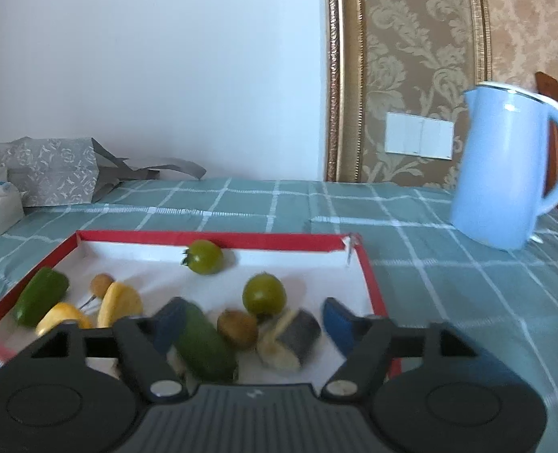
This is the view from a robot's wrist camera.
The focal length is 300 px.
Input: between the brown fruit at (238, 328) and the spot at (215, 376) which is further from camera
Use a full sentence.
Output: Between the spot at (215, 376) and the brown fruit at (238, 328), the one that lies farther from the camera is the brown fruit at (238, 328).
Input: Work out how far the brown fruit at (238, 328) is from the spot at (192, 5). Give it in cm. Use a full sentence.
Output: distance from the brown fruit at (238, 328) to the spot at (192, 5) is roughly 74.2 cm
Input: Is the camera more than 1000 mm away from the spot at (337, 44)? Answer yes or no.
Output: no
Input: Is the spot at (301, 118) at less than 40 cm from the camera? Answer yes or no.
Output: no
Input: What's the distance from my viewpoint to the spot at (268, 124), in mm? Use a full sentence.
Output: The spot at (268, 124) is at a depth of 701 mm.
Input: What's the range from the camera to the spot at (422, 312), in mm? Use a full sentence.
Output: From the viewpoint of this photo, the spot at (422, 312) is 250 mm away.
